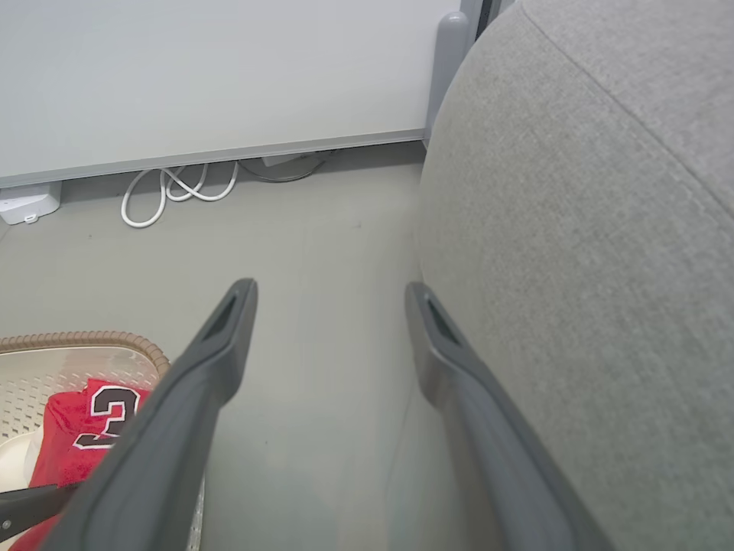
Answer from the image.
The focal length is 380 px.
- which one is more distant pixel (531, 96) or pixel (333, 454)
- pixel (333, 454)
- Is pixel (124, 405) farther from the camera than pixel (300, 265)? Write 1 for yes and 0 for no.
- 0
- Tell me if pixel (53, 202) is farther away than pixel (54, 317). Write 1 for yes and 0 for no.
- 1
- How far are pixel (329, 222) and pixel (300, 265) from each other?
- 9.7cm
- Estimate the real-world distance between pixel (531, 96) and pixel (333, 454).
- 35.3cm
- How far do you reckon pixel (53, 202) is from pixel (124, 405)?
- 49.5cm
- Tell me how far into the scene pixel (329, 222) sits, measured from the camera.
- 58.8cm
